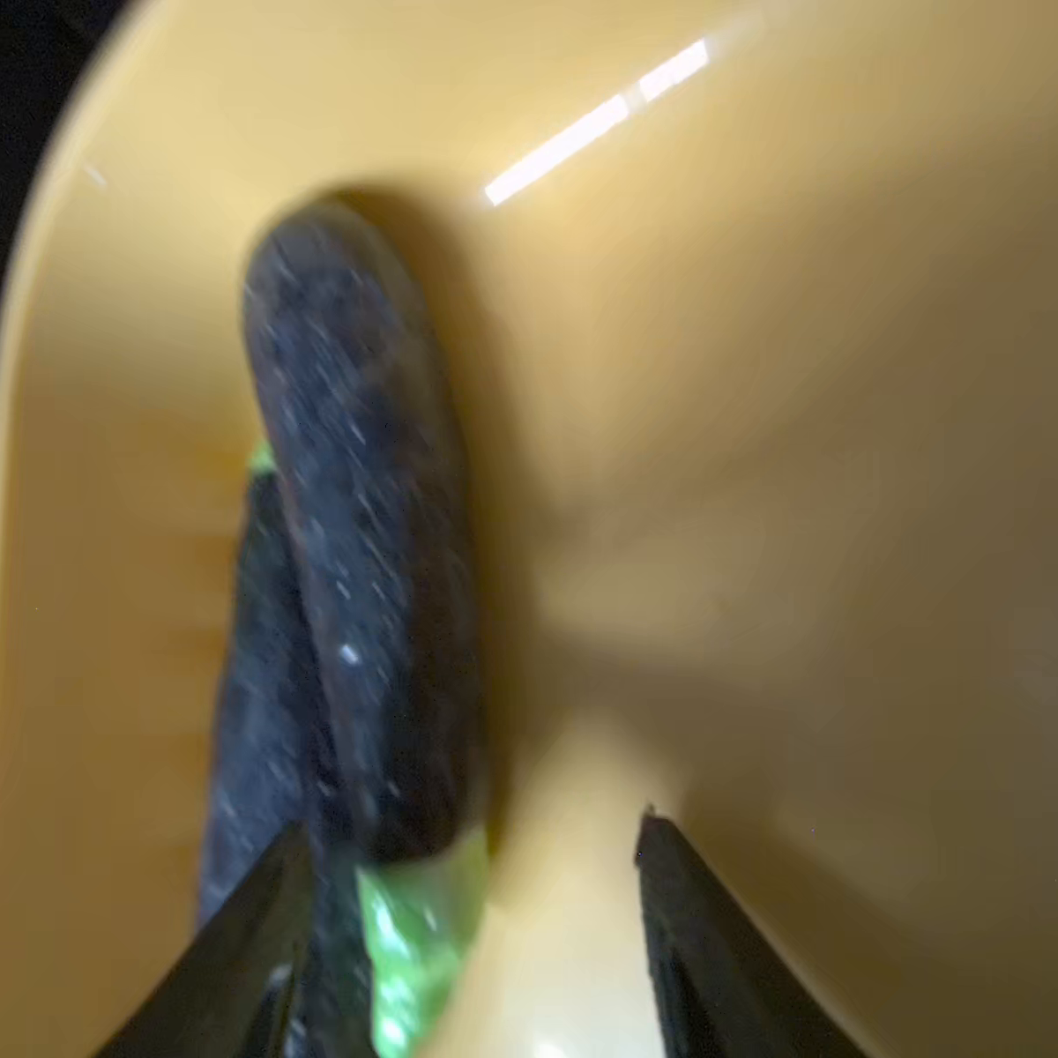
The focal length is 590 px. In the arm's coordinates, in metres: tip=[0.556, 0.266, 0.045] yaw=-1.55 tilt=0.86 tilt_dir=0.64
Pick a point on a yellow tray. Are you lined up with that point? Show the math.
Yellow tray: at (943, 413)
Going straight down, the gripper lands at: (553, 820)
Gap right in the image ≈ 0.067 m
Gap up in the image ≈ 0.062 m
Image right, in the arm's axes = (cos(yaw), sin(yaw)) = (cos(-1.55), sin(-1.55)) = (0.021, -1.000)
Image up, in the arm's axes = (-sin(yaw), cos(yaw)) = (1.000, 0.021)
Move = gap right · image right + gap up · image up = 0.067 · (0.021, -1.000) + 0.062 · (1.000, 0.021) = (0.063, -0.066) m
Target = tip + move = (0.556, 0.266) + (0.063, -0.066) = (0.619, 0.200) m
Distance to move = √(0.063² + (-0.066)²) = 0.091 m
Lined up (within 0.02 m)? 0.091 ≥ 0.02, so no
